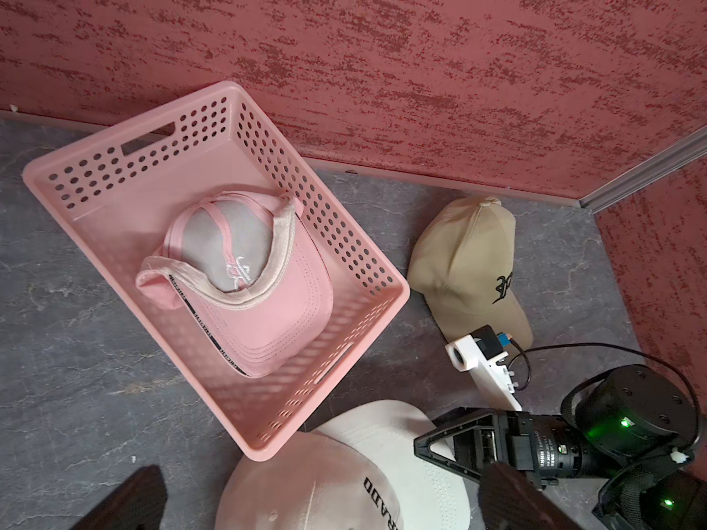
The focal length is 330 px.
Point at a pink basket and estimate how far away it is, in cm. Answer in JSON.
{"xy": [115, 189], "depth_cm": 39.0}
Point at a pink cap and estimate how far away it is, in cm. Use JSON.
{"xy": [235, 264], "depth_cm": 41.6}
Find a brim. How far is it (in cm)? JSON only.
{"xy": [380, 428], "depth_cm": 35.6}
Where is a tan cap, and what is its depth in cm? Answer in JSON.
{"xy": [461, 256], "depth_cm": 45.6}
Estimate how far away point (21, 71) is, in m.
0.375
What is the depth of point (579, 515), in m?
0.484
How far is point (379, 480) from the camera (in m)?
0.313
